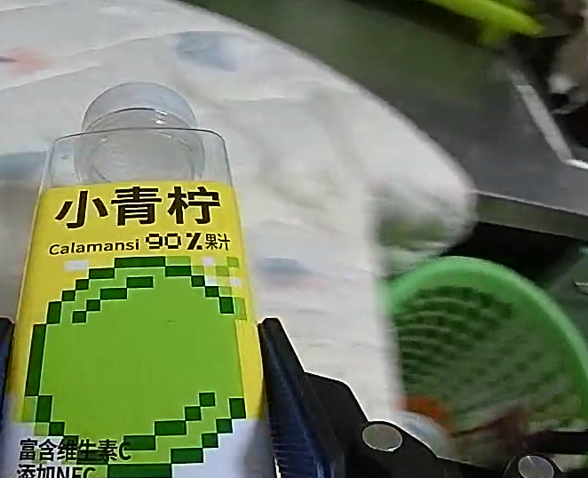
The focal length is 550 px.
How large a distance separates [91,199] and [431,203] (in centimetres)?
29.7

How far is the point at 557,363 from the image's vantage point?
0.451m

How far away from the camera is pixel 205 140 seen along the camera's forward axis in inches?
5.87

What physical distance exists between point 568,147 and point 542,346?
19.5 centimetres

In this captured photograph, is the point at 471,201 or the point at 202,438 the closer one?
the point at 202,438

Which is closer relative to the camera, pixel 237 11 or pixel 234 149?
pixel 234 149

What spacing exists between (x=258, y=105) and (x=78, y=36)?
0.409 feet

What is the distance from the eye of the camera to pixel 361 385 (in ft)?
0.829

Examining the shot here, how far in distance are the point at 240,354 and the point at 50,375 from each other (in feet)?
0.122

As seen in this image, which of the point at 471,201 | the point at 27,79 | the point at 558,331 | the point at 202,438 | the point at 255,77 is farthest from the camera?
the point at 558,331

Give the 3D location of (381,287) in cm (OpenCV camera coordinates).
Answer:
(4.9, 2.6, 29.8)

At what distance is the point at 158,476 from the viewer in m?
0.088

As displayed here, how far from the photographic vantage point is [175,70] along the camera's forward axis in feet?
1.074

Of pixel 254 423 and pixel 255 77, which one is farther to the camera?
pixel 255 77

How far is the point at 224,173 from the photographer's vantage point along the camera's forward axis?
0.140 meters

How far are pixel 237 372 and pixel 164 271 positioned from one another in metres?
0.028

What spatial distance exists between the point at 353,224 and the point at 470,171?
15.4 centimetres

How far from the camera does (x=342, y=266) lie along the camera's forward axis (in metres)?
0.287

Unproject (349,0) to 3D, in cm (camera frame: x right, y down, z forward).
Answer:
(6.5, -23.0, 50.7)

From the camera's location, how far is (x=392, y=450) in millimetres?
83

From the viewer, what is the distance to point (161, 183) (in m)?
0.133

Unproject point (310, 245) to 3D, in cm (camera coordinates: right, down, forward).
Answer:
(0.9, 0.3, 28.6)

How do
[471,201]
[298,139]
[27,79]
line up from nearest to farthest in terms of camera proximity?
[27,79] < [298,139] < [471,201]
